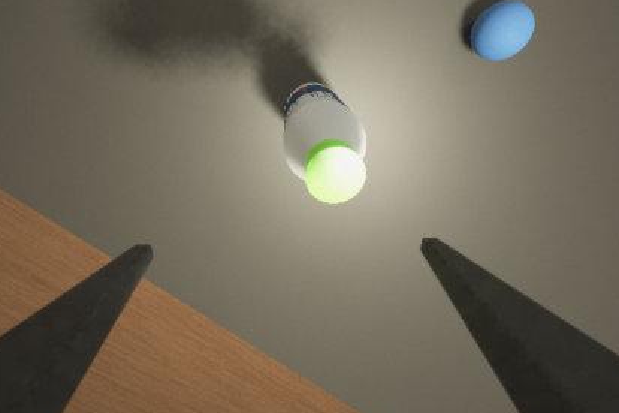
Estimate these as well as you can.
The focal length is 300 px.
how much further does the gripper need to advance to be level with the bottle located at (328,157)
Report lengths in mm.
roughly 38 millimeters
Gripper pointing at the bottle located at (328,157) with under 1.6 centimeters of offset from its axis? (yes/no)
no
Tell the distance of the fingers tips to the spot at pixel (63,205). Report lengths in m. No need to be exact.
roughly 0.32 meters
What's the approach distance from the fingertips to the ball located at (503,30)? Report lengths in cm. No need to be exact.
roughly 15 centimeters
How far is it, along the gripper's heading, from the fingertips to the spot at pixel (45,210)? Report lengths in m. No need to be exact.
roughly 0.19 meters
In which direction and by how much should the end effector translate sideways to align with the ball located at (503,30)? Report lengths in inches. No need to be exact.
right by 6 inches
